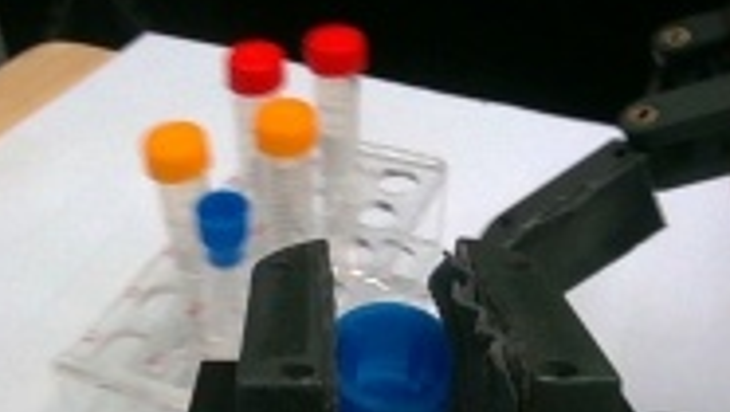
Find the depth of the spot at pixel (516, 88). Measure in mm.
1028 millimetres.

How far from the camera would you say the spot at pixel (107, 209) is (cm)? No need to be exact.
45 centimetres.

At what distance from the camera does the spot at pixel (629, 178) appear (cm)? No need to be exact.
18 centimetres.

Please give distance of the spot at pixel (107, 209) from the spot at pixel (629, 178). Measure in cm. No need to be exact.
33 centimetres.

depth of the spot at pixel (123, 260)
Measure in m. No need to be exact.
0.41 metres.

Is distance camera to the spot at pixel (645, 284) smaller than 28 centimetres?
No.

